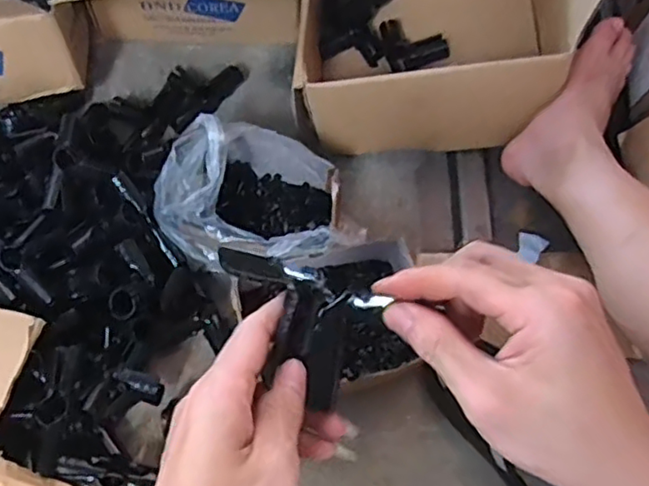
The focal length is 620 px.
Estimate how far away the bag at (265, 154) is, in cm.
78.7
